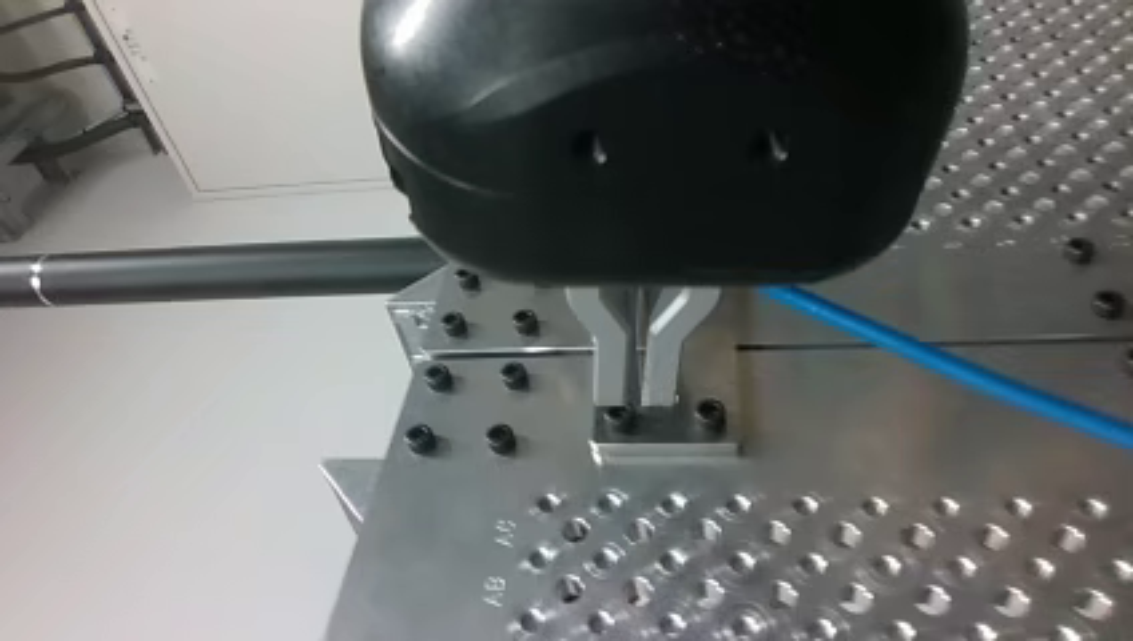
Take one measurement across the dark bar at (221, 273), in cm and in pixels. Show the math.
Actual size ~ 2.8 cm
Edges: (220, 247), (222, 298)
Apparent size = sqrt((222 - 220)**2 + (298 - 247)**2) = 51 px
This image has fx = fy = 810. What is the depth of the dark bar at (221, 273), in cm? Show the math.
Depth = focal length * actual size / apparent size = 810 * 2.8 / 51 = 44.5 cm
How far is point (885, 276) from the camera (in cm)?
31.8
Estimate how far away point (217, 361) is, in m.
1.419
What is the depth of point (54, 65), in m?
1.801
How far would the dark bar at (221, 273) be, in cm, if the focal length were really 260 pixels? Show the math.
Depth = focal length * actual size / apparent size = 260 * 2.8 / 51 = 14.3 cm
